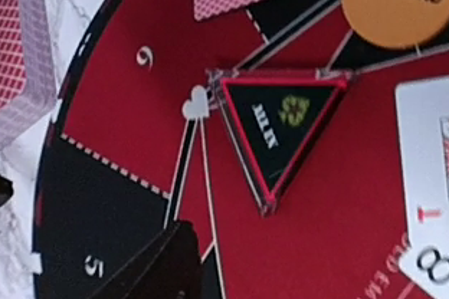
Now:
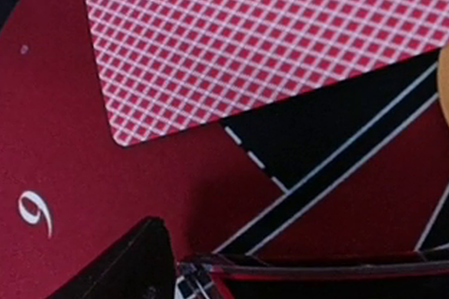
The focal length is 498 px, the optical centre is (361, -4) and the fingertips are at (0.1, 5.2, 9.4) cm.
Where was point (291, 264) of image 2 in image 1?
[259, 76]
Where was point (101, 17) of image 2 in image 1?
out of view
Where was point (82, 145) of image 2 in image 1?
[178, 23]
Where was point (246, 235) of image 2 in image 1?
[244, 64]
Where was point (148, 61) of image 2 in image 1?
out of view
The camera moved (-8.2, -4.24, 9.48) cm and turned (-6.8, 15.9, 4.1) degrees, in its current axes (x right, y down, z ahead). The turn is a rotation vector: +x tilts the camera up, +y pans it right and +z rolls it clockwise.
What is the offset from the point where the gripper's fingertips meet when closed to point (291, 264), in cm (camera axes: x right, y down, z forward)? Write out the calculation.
Same point in image 1: (259, 76)
Lens distortion: too large to triangulate
Depth by eye ≈ 9.6 cm
Right of the camera ≈ -1.5 cm
Down from the camera ≈ 5.8 cm
From the fingertips = (right, down, depth) - fingertips = (-1.5, 5.8, 9.6) - (0.1, 5.2, 9.4) = (-1.6, 0.6, 0.2) cm
If I closed now, would that point be between the fingertips? yes
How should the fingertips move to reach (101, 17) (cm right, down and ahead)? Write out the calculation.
Same point in image 1: out of view, so can't triangulate
Depth by eye ≈ 11.4 cm
Right of the camera ≈ -6.6 cm
Down from the camera ≈ 0.6 cm
From the fingertips = (right, down, depth) - fingertips = (-6.6, 0.6, 11.4) - (0.1, 5.2, 9.4) = (-6.7, -4.6, 2.0) cm
If I closed now, would that point be between the fingertips? no
